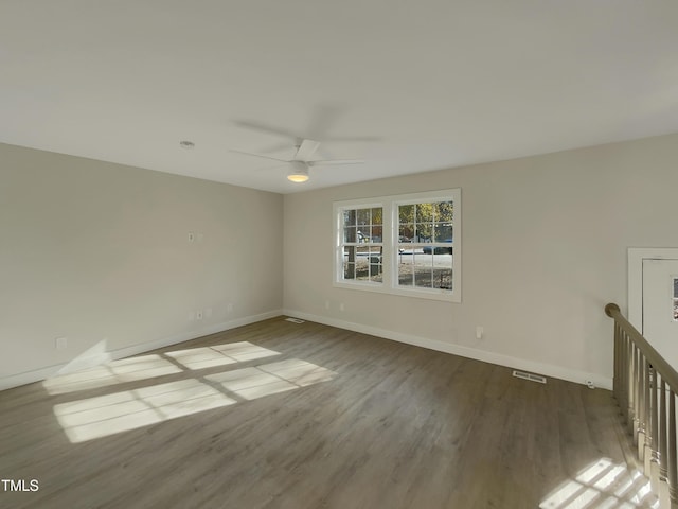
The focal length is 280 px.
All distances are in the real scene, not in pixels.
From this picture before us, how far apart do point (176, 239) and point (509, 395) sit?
187 inches

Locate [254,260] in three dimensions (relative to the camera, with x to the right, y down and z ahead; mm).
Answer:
(-1613, 112, 5418)

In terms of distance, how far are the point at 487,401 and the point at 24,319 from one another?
493cm

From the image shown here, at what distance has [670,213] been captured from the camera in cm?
267

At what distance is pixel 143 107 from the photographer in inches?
86.5

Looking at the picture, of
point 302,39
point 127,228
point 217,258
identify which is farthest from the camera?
point 217,258

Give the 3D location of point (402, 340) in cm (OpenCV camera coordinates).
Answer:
(98, 134, 438)

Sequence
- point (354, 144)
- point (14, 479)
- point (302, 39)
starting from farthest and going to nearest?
point (354, 144) > point (14, 479) > point (302, 39)

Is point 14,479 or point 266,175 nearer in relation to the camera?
point 14,479

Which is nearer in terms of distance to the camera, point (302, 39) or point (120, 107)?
point (302, 39)

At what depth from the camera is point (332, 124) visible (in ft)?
8.21

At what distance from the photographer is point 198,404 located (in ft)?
8.80

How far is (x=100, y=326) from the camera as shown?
3.60m

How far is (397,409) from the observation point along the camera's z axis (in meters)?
2.62

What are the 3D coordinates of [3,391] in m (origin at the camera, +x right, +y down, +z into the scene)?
(-3.45, 1.41, 2.91)

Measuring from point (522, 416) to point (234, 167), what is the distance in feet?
13.9

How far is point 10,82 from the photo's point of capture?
6.06 ft

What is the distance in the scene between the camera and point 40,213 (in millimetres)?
3146

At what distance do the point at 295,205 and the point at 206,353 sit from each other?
315 cm

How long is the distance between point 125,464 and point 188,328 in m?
2.71

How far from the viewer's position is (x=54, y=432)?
229 centimetres

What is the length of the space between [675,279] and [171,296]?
19.5 feet

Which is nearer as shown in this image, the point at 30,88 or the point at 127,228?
the point at 30,88
